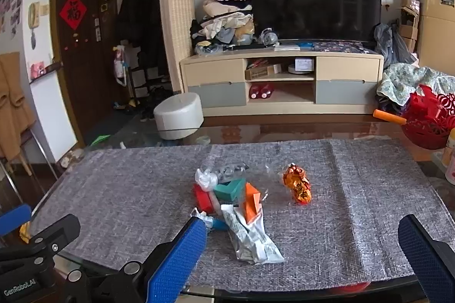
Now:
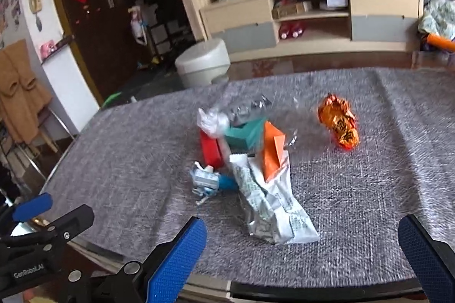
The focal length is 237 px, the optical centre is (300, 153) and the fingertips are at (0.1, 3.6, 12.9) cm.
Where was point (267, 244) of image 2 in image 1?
[249, 264]
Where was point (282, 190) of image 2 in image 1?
[258, 229]
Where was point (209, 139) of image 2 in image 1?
[202, 192]
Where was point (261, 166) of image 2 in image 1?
[243, 213]
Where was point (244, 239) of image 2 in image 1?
[232, 262]
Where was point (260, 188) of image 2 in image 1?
[244, 227]
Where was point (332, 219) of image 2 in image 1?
[292, 249]
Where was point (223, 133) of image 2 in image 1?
[212, 188]
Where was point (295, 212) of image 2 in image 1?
[268, 244]
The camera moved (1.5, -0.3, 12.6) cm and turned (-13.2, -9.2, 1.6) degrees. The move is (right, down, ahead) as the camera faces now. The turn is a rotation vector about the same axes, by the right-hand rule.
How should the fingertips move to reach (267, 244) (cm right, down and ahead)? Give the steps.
Same point in image 1: (249, 264)
Lens distortion: too large to triangulate
Depth ≈ 22.6 cm
Right of the camera ≈ -3.4 cm
Down from the camera ≈ 9.2 cm
Offset = (right, down, depth) - fingertips = (-3.4, 9.2, 22.6) - (0.1, 3.6, 12.9) = (-3.5, 5.6, 9.7) cm
Would closing now pinch that exact spot? no
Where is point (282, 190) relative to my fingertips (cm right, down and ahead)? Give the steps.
Same point in image 1: (258, 229)
Lens distortion: too large to triangulate
Depth ≈ 25.4 cm
Right of the camera = (x - centre x) × depth / focal length = (282 - 300) × 25.4 / 237 = -1.9 cm
Down from the camera = (y - centre y) × depth / focal length = (190 - 153) × 25.4 / 237 = 4.0 cm
Offset = (right, down, depth) - fingertips = (-1.9, 4.0, 25.4) - (0.1, 3.6, 12.9) = (-2.0, 0.4, 12.5) cm
Would closing now pinch that exact spot? no
